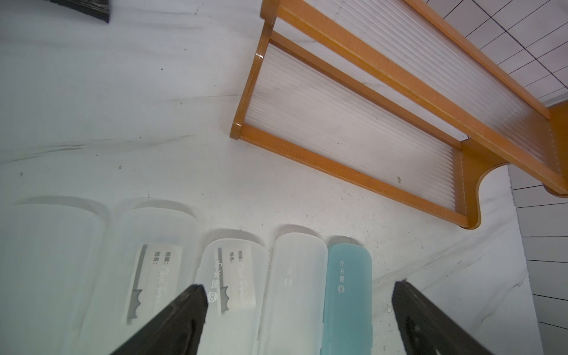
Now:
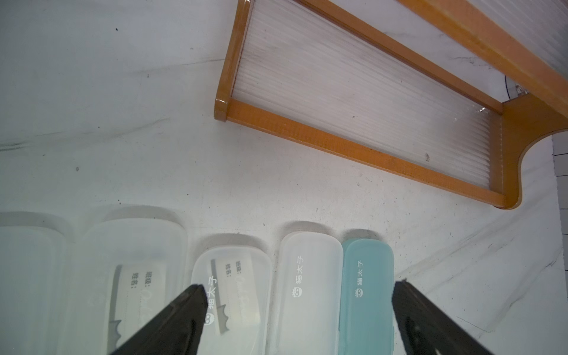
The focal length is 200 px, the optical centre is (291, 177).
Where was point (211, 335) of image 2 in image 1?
[213, 313]
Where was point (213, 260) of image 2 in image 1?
[220, 248]
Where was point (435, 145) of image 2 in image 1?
[405, 171]
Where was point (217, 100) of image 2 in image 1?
[234, 123]
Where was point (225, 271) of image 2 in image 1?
[229, 258]
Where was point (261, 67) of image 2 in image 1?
[267, 102]
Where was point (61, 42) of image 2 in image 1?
[123, 76]
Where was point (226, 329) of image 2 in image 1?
[227, 309]
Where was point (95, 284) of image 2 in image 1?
[124, 260]
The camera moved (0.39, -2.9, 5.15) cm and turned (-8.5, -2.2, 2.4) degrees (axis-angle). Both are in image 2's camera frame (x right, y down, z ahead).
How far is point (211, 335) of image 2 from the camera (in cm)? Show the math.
In image 1: (213, 313)
Lens distortion: small, but non-square pixels can throw off triangulation
Depth ≈ 18.8 cm
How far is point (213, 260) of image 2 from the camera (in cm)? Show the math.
In image 1: (220, 248)
Lens distortion: small
Without the rotation = (220, 248) rotated by (8.5, 2.2, -2.4) degrees = (233, 218)
Shift in y = 218 - 260 = -42 px
Pixels from centre = 218 - 177 = 41 px
Depth = (focal length * move down - pixels from centre * move ahead) / shift = (200 * (-2.9) - 41 * 5.15) / (-42) = (-580 - 211.15) / (-42) = -791.15 / (-42) = 18.8 cm
